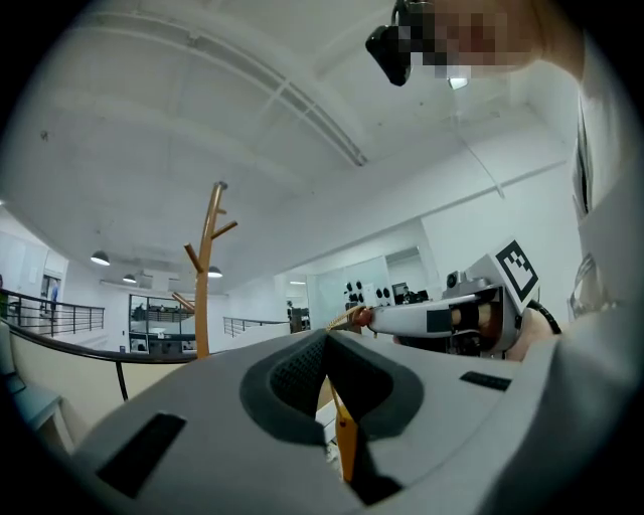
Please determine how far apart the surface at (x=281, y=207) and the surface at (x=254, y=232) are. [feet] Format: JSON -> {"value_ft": 4.6}
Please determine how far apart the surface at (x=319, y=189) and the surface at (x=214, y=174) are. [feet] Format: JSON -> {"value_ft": 6.7}
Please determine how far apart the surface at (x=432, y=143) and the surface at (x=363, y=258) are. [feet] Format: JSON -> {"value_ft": 10.0}
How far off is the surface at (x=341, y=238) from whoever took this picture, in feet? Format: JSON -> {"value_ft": 8.0}
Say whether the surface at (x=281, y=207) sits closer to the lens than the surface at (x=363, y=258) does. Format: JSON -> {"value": true}
